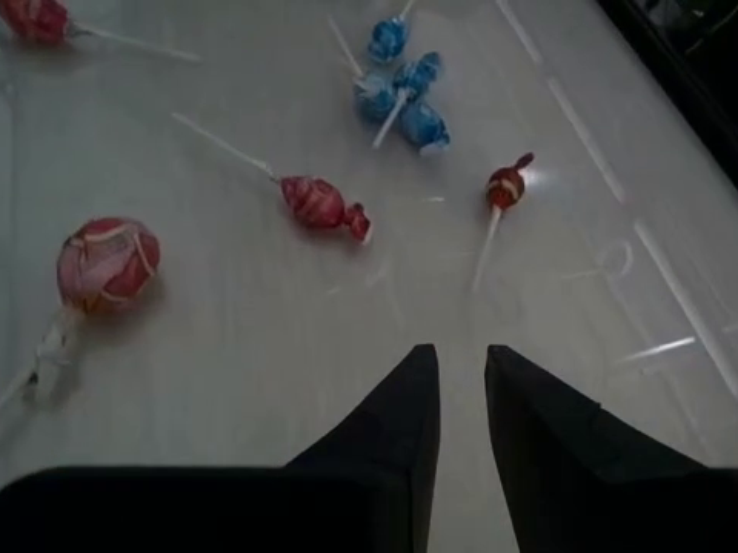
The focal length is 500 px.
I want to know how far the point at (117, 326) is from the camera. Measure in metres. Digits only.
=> 0.173
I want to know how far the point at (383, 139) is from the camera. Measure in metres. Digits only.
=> 0.258
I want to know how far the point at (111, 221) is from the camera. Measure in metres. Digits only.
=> 0.168
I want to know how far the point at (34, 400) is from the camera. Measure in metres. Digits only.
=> 0.156
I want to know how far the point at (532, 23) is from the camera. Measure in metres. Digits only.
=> 0.376
